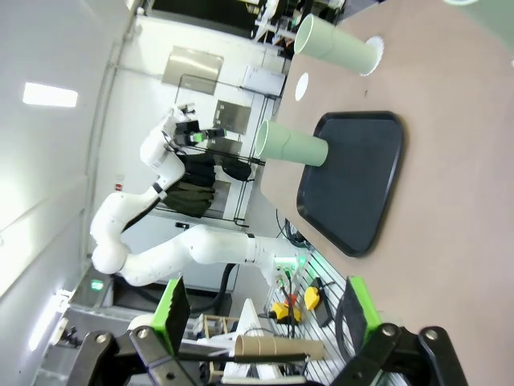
<question>Does a leftward nudge carry the black tray at pixel (343,193) away from the centre or toward the centre of the image?</question>
<answer>toward the centre</answer>
<question>If I flick the black tray at pixel (343,193) sideways toward whichever left-or-right border of the image is closest, does it go right or left?</question>
<answer>right</answer>
